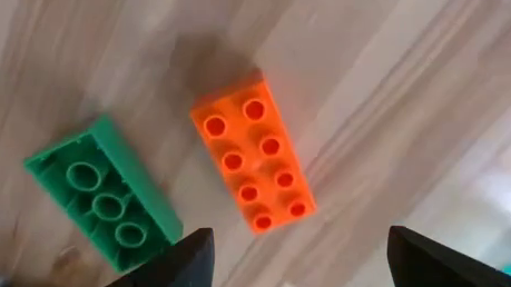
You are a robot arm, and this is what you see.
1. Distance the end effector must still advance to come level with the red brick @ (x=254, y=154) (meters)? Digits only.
0.040
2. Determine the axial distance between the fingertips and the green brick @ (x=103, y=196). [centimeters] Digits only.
4.3
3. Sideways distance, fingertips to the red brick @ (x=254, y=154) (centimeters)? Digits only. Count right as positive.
-1.7
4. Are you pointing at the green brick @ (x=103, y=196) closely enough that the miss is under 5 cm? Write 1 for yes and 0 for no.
0
